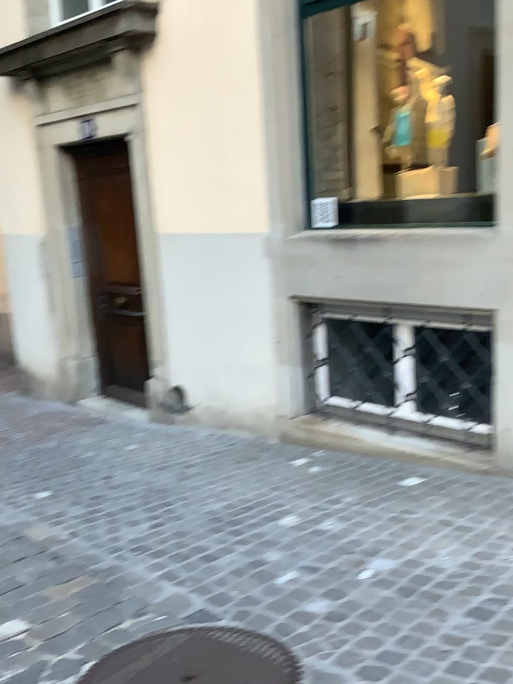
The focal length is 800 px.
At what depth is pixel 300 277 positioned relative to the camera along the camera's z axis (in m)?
4.98

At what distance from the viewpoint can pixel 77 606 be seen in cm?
325

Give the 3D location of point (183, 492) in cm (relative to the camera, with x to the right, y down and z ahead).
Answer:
(-42, 86, 461)

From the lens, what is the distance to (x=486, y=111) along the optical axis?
157 inches

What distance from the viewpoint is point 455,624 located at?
2.76 metres

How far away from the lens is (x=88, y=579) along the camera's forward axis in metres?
3.50

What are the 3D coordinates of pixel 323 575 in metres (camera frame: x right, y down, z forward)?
(0.28, 0.96, 3.30)

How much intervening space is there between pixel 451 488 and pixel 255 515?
1.02m

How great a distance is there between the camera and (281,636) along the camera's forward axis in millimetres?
2860

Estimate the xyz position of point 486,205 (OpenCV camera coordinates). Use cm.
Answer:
(116, -69, 405)

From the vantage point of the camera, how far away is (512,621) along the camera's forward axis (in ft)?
8.96

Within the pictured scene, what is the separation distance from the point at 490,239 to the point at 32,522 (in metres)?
2.81

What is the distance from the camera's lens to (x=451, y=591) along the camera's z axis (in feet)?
9.88

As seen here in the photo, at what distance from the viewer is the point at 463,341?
4280mm
